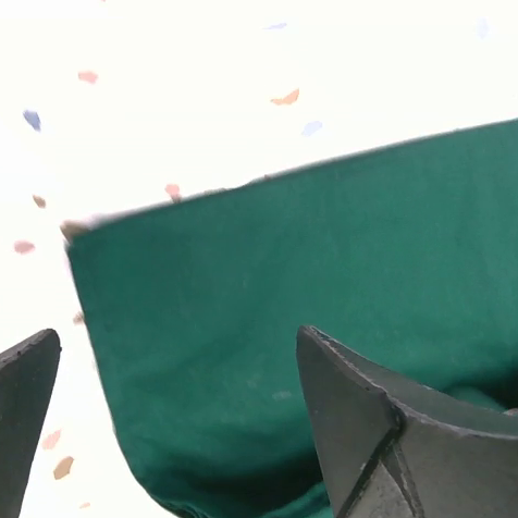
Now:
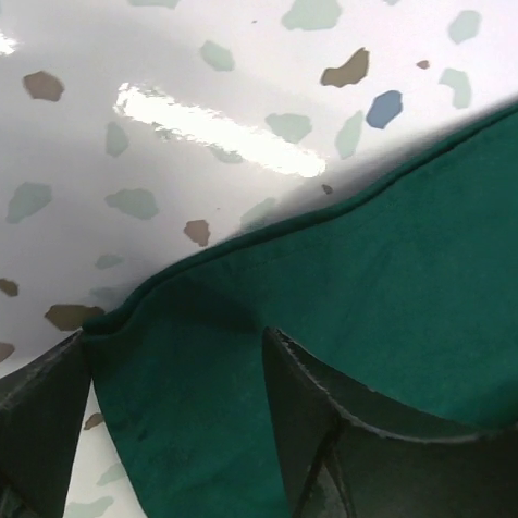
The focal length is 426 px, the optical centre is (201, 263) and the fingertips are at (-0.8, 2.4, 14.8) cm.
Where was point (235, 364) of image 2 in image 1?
[181, 284]
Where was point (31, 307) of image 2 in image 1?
[51, 218]
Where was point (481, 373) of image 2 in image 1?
[387, 355]
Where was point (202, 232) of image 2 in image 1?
[175, 192]
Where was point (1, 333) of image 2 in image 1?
[28, 232]
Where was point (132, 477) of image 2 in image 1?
[97, 357]
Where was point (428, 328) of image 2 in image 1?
[342, 303]
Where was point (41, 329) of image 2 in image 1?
[55, 234]
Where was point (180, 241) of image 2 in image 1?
[159, 195]
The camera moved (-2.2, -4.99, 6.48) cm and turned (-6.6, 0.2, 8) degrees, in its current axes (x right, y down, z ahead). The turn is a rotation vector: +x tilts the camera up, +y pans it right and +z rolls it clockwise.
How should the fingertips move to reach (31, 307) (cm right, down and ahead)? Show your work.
In image 1: (51, 218)
Lens distortion: small
With the camera's turn undone = (51, 218) rotated by (6.6, -0.2, -8) degrees = (39, 190)
Disparity in y = 190 - 307 = -117 px
Pixels from centre = 190 - 263 = -73 px
Depth = (focal length * move down - pixels from centre * move ahead) / disparity = (426 * (-4.99) - (-73) * 6.48) / (-117) = (-2125.74 - (-473.04)) / (-117) = -1652.7 / (-117) = 14.1 cm
Right of the camera = (x - centre x) * depth / focal length = (31 - 201) * 14.1 / 426 = -5.6 cm
Down from the camera = (y - centre y) * depth / focal length = (307 - 263) * 14.1 / 426 = 1.5 cm
Offset = (right, down, depth) - fingertips = (-5.6, 1.5, 14.1) - (-0.8, 2.4, 14.8) = (-4.8, -0.9, -0.7) cm
Between the fingers? maybe
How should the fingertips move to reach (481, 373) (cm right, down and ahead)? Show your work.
In image 1: (387, 355)
Lens distortion: small
With the camera's turn undone = (387, 355) rotated by (6.6, -0.2, -8) degrees = (390, 279)
Disparity in y = 279 - 373 = -94 px
Pixels from centre = 279 - 263 = 16 px
Depth = (focal length * move down - pixels from centre * move ahead) / disparity = (426 * (-4.99) - 16 * 6.48) / (-94) = (-2125.74 - 103.68) / (-94) = -2229.42 / (-94) = 23.7 cm
Right of the camera: about 15.8 cm
Down from the camera: about 6.2 cm
Offset = (right, down, depth) - fingertips = (15.8, 6.2, 23.7) - (-0.8, 2.4, 14.8) = (16.6, 3.8, 8.9) cm
Between the fingers? no
